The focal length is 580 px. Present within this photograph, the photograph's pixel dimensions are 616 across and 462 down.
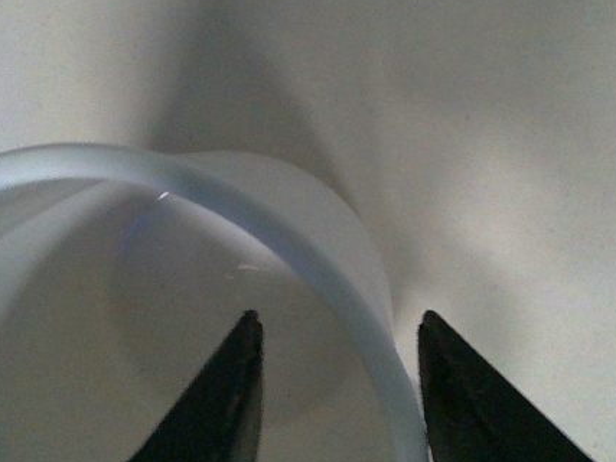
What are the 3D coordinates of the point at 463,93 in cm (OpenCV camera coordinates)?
(3.9, -3.5, 14.3)

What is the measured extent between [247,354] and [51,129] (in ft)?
0.350

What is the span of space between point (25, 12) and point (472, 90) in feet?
0.405

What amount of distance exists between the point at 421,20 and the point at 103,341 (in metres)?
0.120

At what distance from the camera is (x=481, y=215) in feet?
0.482

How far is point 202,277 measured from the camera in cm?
15.9

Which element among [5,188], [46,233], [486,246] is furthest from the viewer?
[486,246]

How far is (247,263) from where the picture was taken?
0.157m

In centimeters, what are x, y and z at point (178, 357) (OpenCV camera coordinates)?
(-3.6, 3.5, 16.2)

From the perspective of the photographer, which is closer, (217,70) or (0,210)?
(0,210)

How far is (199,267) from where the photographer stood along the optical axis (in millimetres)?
159

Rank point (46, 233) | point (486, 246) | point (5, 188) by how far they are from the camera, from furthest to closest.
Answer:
1. point (486, 246)
2. point (46, 233)
3. point (5, 188)

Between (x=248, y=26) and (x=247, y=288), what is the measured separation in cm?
7.0

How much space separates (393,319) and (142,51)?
0.321ft

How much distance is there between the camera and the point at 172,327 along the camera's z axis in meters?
0.161

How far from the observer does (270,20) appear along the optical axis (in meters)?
0.147

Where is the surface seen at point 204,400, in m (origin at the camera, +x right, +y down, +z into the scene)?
(-0.014, 0.022, 0.076)

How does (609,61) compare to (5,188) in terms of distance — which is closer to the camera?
(5,188)

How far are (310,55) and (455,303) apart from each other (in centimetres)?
7.4

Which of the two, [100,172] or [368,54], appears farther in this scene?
[368,54]

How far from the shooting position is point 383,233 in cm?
15.0

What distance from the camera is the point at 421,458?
75mm

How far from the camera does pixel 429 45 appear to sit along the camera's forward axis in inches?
5.62
